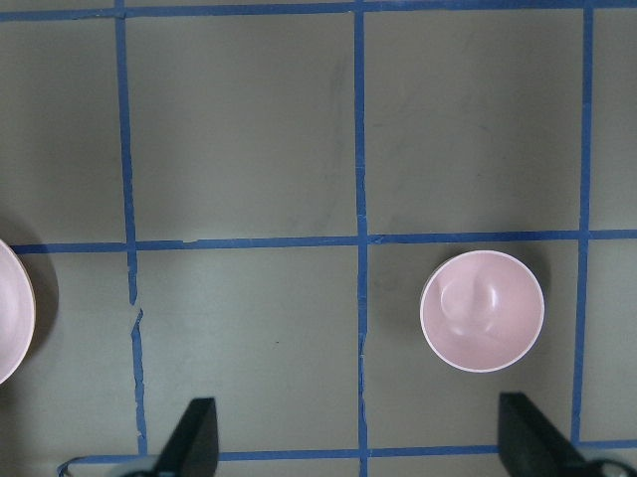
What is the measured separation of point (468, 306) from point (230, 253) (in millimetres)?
260

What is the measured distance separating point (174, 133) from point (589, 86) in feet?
1.42

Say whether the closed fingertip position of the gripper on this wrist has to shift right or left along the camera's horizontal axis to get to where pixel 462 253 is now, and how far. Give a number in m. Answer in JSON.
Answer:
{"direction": "right", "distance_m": 0.128}

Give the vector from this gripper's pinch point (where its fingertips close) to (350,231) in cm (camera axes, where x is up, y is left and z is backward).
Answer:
(6.7, -2.1, -32.9)

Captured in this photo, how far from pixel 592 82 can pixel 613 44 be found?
4.4 cm

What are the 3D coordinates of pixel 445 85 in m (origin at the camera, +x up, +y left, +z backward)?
(0.159, -0.129, -0.474)

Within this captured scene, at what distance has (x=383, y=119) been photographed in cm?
47.7

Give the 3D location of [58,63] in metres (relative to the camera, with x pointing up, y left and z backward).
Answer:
(0.180, 0.266, -0.468)

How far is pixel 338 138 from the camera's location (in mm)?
479

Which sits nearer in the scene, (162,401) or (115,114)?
(115,114)

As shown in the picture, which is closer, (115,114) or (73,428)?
(115,114)

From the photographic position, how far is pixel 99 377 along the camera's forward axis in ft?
1.65

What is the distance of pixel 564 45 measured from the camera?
47.1 centimetres

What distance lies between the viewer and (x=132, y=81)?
0.47 metres

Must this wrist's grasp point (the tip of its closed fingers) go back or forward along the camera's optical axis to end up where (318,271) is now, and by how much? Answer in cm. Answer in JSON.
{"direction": "forward", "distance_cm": 33.2}

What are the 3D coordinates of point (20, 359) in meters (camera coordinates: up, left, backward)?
(-0.124, 0.311, -0.478)

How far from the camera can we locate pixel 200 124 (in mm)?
476

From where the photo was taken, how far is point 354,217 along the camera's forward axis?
48.7cm

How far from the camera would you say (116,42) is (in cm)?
46.7

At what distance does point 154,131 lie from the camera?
1.562 feet

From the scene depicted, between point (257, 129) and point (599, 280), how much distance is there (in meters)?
0.40

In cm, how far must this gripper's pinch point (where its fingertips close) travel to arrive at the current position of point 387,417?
38.2

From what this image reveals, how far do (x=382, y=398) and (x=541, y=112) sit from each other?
348 millimetres

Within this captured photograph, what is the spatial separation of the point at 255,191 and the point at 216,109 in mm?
92
